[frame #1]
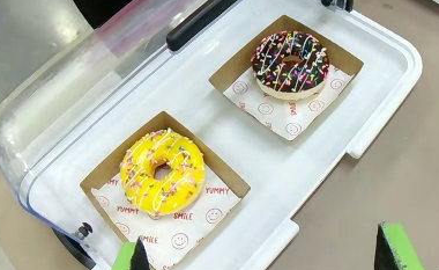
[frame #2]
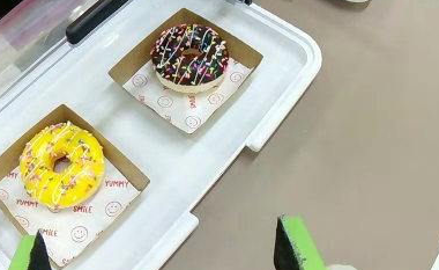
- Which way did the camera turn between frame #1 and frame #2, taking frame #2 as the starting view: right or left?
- Left
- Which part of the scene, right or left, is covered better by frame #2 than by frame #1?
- Right
